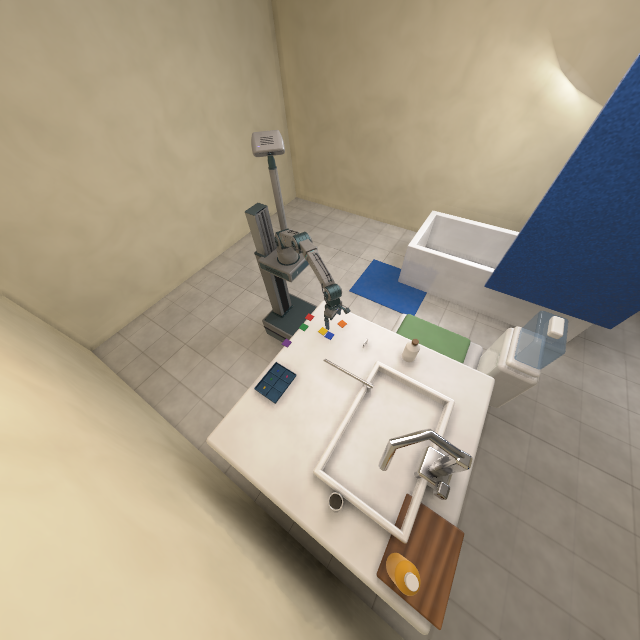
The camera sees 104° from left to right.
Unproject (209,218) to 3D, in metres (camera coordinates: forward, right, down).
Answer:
(3.062, -1.362, -1.251)

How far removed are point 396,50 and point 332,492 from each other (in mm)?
3581

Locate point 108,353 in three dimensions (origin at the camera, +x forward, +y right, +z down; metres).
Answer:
(2.540, -2.162, 0.343)

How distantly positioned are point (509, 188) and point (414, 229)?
1.11 meters

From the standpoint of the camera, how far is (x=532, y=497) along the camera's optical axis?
1.67m

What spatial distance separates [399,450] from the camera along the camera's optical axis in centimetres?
108.2

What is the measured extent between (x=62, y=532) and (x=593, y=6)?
3605 mm

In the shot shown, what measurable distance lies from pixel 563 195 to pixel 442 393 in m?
1.47

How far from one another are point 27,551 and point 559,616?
237.6cm

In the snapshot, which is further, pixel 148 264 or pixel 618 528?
pixel 148 264

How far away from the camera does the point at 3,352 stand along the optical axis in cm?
93.1

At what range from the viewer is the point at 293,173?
3.97 m

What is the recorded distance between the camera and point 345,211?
3.92 metres

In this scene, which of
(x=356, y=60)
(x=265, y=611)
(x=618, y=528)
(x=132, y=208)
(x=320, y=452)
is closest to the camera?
(x=265, y=611)

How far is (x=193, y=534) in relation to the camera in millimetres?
735

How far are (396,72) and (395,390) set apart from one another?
307.8 centimetres

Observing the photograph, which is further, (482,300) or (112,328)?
(112,328)

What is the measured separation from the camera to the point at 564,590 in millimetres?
1413

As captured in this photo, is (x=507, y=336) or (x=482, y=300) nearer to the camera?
(x=507, y=336)

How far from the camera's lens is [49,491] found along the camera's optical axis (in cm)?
48.7

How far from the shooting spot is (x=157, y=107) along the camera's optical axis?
219.1 cm

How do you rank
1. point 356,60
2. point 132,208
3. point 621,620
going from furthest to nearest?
1. point 356,60
2. point 132,208
3. point 621,620

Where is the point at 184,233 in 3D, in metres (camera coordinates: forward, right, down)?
(2.875, -1.568, -1.001)
